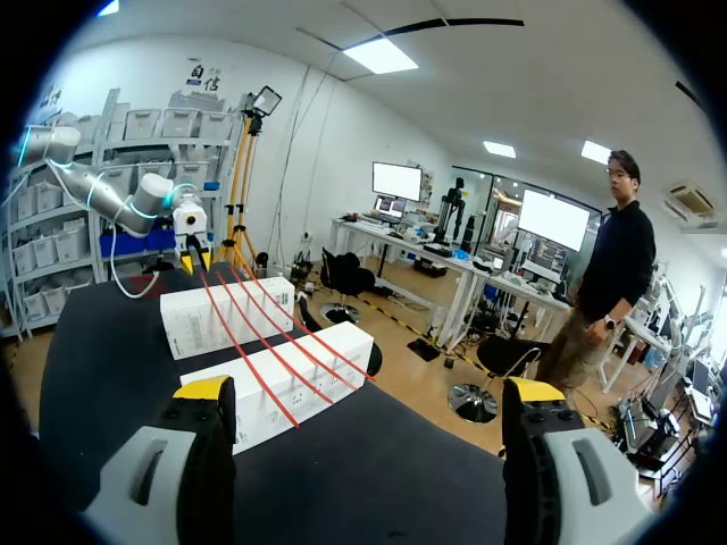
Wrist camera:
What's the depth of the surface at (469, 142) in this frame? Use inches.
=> 154 inches.
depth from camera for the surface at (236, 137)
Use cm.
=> 149 centimetres.
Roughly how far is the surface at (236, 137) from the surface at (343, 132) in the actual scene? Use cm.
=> 175 centimetres.
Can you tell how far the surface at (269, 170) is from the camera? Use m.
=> 2.30 metres.
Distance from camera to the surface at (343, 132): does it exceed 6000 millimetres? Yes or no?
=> No.
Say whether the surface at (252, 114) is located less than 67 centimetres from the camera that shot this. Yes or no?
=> No.
